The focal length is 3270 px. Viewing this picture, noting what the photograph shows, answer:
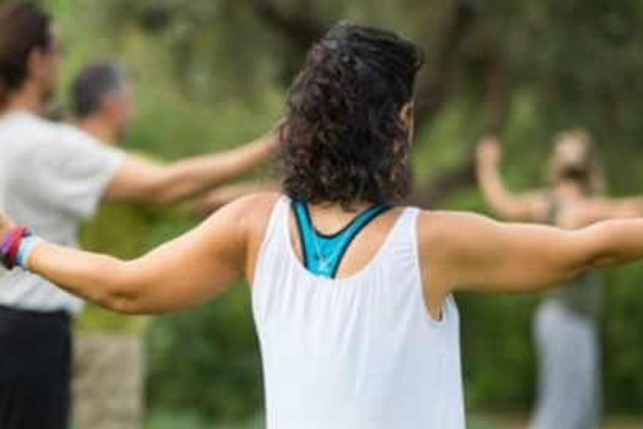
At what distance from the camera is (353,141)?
20.3 feet

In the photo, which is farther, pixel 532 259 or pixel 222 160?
pixel 222 160

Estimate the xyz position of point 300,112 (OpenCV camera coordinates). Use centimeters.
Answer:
(-4, -20, 626)

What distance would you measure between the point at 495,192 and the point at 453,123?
11088 mm

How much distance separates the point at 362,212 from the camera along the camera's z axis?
6.25m

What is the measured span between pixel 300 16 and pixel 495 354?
8529 millimetres

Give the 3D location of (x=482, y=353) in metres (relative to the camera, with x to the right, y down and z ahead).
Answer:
(1.47, 1.26, 29.73)

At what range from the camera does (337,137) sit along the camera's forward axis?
6.19 metres

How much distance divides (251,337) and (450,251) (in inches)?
863

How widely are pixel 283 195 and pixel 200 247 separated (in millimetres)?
192

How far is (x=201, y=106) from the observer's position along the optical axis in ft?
77.0

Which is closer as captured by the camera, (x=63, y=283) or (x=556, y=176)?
(x=63, y=283)

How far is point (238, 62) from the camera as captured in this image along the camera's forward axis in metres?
22.0

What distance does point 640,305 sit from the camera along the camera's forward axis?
29.1 metres

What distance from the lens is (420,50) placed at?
20.9 ft

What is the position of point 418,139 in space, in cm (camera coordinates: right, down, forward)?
(74, -57, 2498)

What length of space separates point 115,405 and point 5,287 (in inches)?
81.6

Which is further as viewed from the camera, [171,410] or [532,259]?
[171,410]

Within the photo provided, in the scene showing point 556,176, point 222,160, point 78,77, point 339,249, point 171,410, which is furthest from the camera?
point 171,410

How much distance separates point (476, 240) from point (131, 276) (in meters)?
0.69

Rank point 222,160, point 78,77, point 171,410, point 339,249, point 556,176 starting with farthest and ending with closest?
point 171,410 > point 556,176 > point 78,77 > point 222,160 > point 339,249

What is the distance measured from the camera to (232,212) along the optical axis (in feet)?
20.8

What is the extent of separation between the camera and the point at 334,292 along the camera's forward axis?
614 cm
